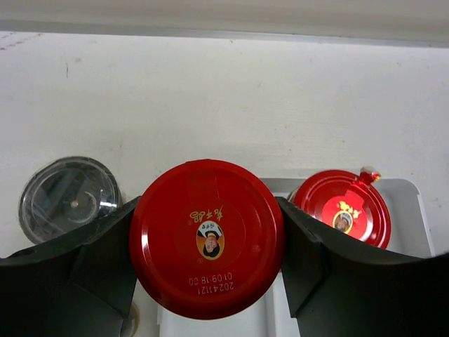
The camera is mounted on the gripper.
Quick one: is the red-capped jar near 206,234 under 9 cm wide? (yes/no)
yes
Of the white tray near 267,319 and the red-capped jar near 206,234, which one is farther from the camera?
white tray
